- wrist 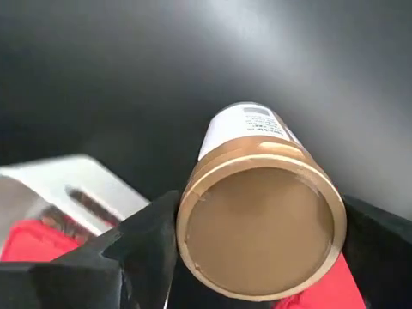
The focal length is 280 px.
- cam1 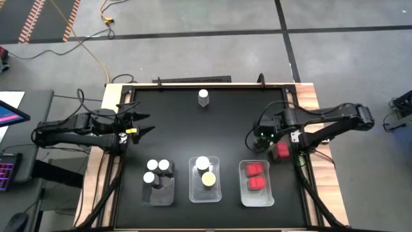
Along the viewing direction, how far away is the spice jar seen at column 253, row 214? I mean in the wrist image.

By my estimate, the spice jar seen at column 253, row 214 is 9.3 centimetres from the camera.

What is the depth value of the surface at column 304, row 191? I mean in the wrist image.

The surface at column 304, row 191 has a depth from the camera of 9.0 centimetres.

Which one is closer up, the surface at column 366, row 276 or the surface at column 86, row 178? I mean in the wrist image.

Of the surface at column 366, row 276 and the surface at column 86, row 178, the lower depth value goes to the surface at column 366, row 276.

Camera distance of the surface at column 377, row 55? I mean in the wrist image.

Seen from the camera, the surface at column 377, row 55 lies at a depth of 19.9 centimetres.

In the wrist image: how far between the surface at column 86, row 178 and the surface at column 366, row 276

A string stretched from the surface at column 86, row 178 to the surface at column 366, row 276 would measure 18.3 centimetres.

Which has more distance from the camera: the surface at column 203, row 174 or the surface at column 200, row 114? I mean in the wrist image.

Depth comparison of the surface at column 200, row 114 and the surface at column 203, row 174: the farther is the surface at column 200, row 114.

